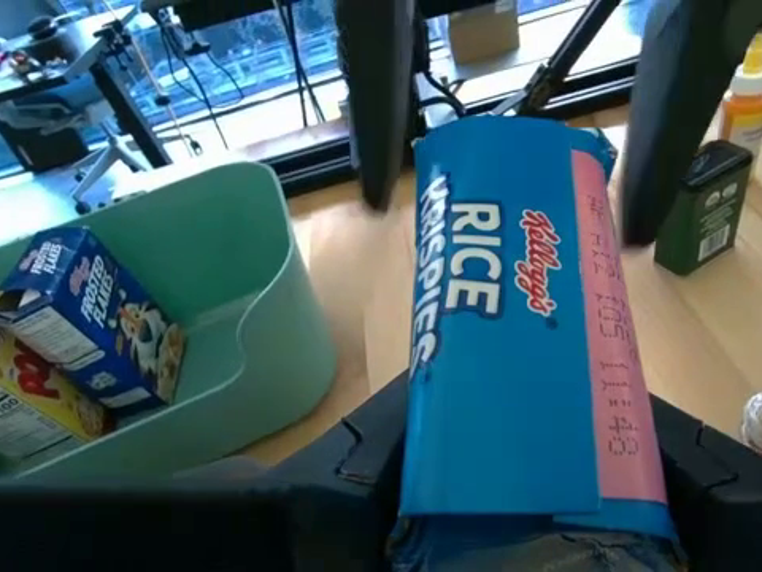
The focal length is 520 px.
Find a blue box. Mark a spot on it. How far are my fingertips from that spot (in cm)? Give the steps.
Where the fingertips would meet: pixel (503, 381), depth ~ 11.0 cm
Blue box: pixel (75, 307), depth ~ 31.7 cm
Ahead = object depth - fingertip depth = 31.7 - 11.0 = 20.7 cm
Right of the fingertips ~ -24.7 cm
Down from the fingertips ~ -0.9 cm
Total distance = sqrt(ahead**2 + right**2 + down**2) = sqrt(20.7**2 + (-24.7)**2 + (-0.9)**2) = 32.2 cm
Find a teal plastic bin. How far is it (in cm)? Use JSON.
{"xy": [199, 235], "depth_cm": 40.9}
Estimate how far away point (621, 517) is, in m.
0.057
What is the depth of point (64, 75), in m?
1.496
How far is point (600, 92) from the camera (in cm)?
57.9
